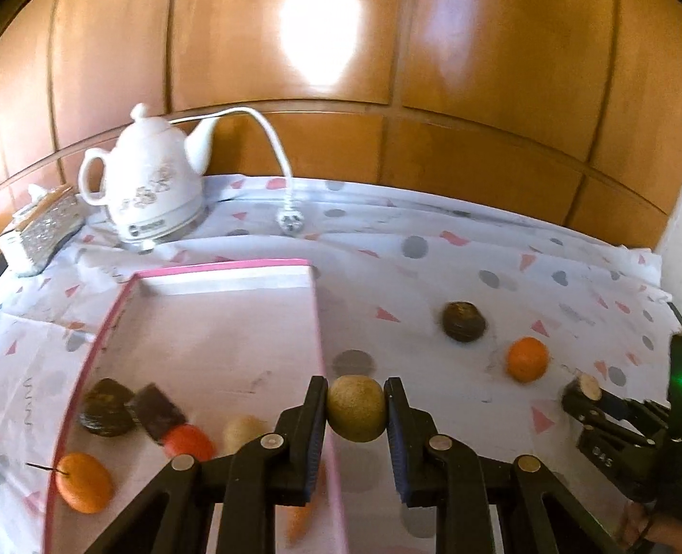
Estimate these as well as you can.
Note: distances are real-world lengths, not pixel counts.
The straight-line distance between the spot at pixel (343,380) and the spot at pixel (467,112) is 45.6cm.
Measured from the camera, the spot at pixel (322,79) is 37.6cm away.
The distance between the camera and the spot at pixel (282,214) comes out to 36.7cm.
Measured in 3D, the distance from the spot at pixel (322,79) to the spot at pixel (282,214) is 22.5cm.
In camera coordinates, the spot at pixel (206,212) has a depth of 41.8cm.
